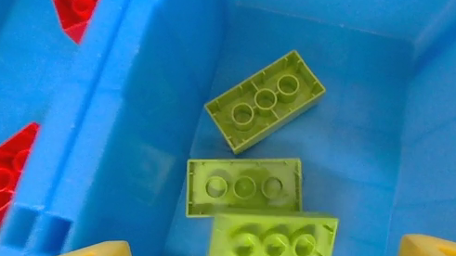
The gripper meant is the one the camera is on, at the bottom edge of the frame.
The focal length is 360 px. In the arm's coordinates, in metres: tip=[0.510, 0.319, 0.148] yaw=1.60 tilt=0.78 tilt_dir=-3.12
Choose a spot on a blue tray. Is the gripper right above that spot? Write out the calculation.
Blue tray: pixel (414, 1)
Spot straight below the gripper: (263, 250)
Error right in the picture ≈ 0.089 m
Error up in the picture ≈ 0.132 m
Picture right, in the arm's axes = (cos(yaw), sin(yaw)) = (cos(1.60), sin(1.60)) = (-0.029, 1.000)
Picture up, in the arm's axes = (-sin(yaw), cos(yaw)) = (-1.000, -0.029)
Move = error right × picture right + error up × picture up = 0.089 × (-0.029, 1.000) + 0.132 × (-1.000, -0.029) = (-0.135, 0.085) m
Target = tip + move = (0.510, 0.319) + (-0.135, 0.085) = (0.375, 0.404) m
Length of the move = √((-0.135)² + 0.085²) = 0.160 m
Lined up (within 0.02 m)? 0.160 ≥ 0.02, so no
